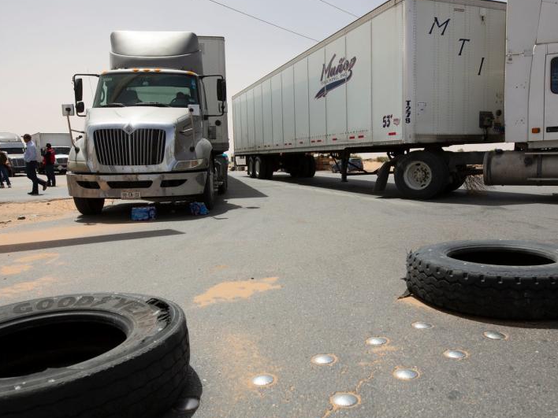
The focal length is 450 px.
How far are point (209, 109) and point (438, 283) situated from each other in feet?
30.8

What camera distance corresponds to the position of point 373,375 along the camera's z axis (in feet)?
6.69

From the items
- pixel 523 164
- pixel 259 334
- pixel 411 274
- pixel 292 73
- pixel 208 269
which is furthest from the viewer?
pixel 292 73

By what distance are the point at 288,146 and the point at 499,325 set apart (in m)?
14.4

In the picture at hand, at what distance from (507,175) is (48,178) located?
1630 centimetres

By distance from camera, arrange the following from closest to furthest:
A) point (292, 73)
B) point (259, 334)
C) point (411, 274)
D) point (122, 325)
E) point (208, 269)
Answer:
point (122, 325) < point (259, 334) < point (411, 274) < point (208, 269) < point (292, 73)

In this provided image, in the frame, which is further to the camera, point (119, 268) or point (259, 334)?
point (119, 268)

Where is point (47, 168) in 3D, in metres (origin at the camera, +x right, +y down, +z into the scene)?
(-8.74, -1.53, 17.74)

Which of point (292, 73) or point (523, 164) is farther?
point (292, 73)

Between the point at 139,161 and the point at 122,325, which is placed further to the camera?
the point at 139,161

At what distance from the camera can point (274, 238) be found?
5.72 metres

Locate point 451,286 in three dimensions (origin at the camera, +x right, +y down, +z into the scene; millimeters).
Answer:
(1094, 496, 2762)

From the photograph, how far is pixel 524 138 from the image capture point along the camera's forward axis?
927 centimetres

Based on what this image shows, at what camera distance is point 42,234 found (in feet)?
21.8

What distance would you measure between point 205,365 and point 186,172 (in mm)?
6171

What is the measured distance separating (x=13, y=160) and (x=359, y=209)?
98.3 feet

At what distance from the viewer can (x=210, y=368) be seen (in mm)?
2237

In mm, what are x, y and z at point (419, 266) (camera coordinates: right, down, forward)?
(970, 397, 3015)

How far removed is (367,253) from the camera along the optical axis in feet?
15.3

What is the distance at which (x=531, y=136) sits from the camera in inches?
363

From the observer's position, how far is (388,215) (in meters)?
7.53

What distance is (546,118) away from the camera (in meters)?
9.06

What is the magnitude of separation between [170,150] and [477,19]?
7.27m
